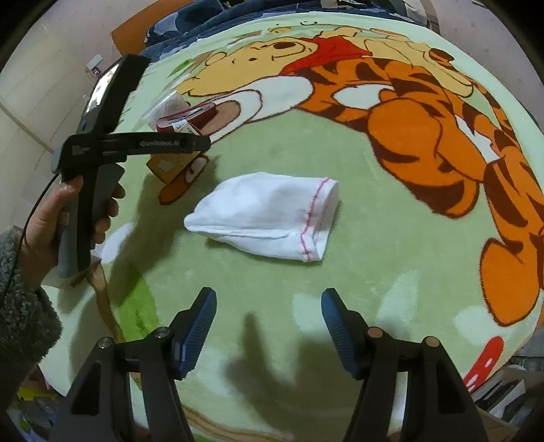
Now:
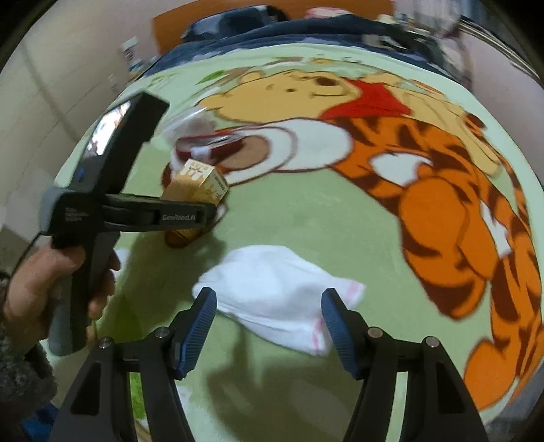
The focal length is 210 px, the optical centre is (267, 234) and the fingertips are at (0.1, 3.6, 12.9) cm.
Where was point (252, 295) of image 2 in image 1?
[235, 209]
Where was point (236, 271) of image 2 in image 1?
[220, 195]
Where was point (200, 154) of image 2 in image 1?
[179, 126]
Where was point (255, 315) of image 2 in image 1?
[241, 228]
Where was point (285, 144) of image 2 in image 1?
[253, 100]
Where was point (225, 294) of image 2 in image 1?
[212, 215]
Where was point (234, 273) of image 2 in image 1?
[218, 197]
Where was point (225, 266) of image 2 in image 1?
[211, 195]
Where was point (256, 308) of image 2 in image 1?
[241, 220]
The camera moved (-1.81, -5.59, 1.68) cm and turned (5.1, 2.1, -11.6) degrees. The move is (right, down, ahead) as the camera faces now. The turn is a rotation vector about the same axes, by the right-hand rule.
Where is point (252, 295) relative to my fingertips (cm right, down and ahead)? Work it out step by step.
Match in image 1: (235, 209)
Lens distortion: small
With the camera's turn undone = (235, 209) rotated by (-5.1, -2.1, 11.6) degrees = (231, 221)
Shift in y = 221 - 295 = -74 px
Pixels from centre = 221 - 234 = -13 px
Depth = (focal length * move down - pixels from centre * move ahead) / shift = (210 * (-5.59) - (-13) * 1.68) / (-74) = (-1173.9 - (-21.84)) / (-74) = -1152.06 / (-74) = 15.6 cm
Right of the camera = (x - centre x) * depth / focal length = (252 - 267) * 15.6 / 210 = -1.1 cm
Down from the camera = (y - centre y) * depth / focal length = (295 - 234) * 15.6 / 210 = 4.5 cm
Offset = (right, down, depth) - fingertips = (-1.1, 4.5, 15.6) - (0.1, 3.6, 12.9) = (-1.2, 0.9, 2.7) cm
Between the fingers? no
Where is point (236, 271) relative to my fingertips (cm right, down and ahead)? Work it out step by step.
Match in image 1: (220, 195)
Lens distortion: small
With the camera's turn undone = (220, 195) rotated by (-5.1, -2.1, 11.6) degrees = (220, 204)
Shift in y = 204 - 271 = -67 px
Pixels from centre = 204 - 234 = -30 px
Depth = (focal length * move down - pixels from centre * move ahead) / shift = (210 * (-5.59) - (-30) * 1.68) / (-67) = (-1173.9 - (-50.4)) / (-67) = -1123.5 / (-67) = 16.8 cm
Right of the camera = (x - centre x) * depth / focal length = (236 - 267) * 16.8 / 210 = -2.5 cm
Down from the camera = (y - centre y) * depth / focal length = (271 - 234) * 16.8 / 210 = 3.0 cm
Offset = (right, down, depth) - fingertips = (-2.5, 3.0, 16.8) - (0.1, 3.6, 12.9) = (-2.6, -0.6, 3.9) cm
Between the fingers? no
